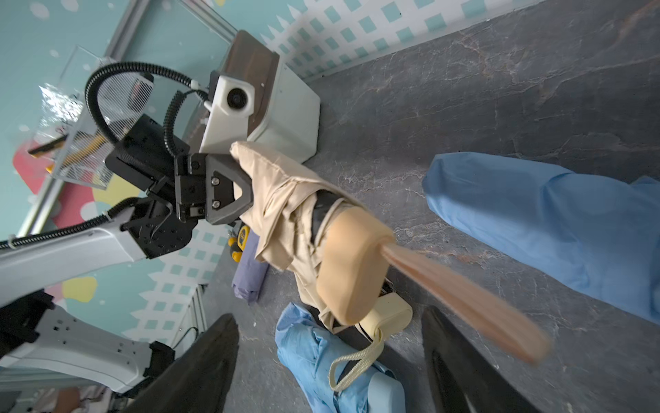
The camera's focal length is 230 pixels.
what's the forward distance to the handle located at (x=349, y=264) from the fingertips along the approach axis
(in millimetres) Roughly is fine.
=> Approx. 18 mm.
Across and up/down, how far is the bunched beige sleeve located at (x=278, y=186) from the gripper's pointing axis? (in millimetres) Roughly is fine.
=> In the tool frame, pointing the fingers straight at the bunched beige sleeve located at (x=278, y=186) calls for a shift of 29 mm to the left and 32 mm up.
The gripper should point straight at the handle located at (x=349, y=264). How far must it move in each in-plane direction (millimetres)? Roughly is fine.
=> 11 mm to the right and 18 mm up in the gripper's own frame.
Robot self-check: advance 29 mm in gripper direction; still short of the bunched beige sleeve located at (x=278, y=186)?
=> yes
